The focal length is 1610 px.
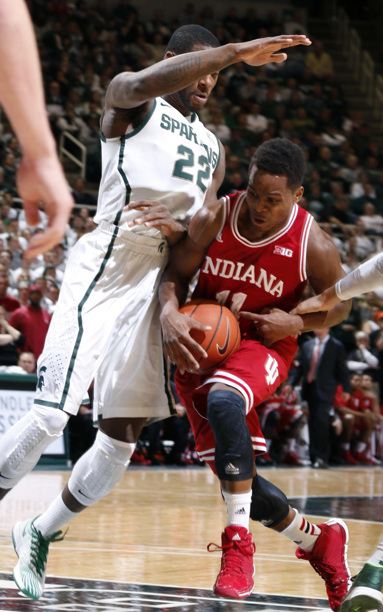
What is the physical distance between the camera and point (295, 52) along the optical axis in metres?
40.0

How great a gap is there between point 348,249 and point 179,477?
39.0 feet

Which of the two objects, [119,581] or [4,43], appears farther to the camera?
[119,581]

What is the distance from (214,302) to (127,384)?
0.56 meters

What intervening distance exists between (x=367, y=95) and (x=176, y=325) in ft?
120

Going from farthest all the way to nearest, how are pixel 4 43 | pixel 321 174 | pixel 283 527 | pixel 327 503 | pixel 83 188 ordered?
pixel 321 174 > pixel 83 188 > pixel 327 503 > pixel 283 527 > pixel 4 43

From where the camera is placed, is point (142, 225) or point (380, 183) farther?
point (380, 183)

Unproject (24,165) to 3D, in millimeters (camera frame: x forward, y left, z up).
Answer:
(2496, 258, 218)

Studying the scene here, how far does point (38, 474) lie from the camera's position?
16312mm

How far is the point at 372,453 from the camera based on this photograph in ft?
80.3

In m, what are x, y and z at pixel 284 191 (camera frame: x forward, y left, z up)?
(6.75, -0.39, 0.48)

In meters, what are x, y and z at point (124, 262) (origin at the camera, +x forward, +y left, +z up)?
(7.22, 0.30, 0.20)

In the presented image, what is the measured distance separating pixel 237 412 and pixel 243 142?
25.6m

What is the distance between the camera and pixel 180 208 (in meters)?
7.54

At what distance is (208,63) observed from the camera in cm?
609

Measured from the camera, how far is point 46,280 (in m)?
19.1

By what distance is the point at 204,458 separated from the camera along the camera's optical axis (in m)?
7.15

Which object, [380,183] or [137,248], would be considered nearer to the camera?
[137,248]

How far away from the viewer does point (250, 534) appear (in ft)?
20.9

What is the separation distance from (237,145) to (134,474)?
14.1 m

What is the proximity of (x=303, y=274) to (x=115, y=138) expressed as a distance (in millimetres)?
1044

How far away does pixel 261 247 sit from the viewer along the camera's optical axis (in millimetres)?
7082

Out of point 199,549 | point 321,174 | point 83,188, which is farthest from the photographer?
point 321,174
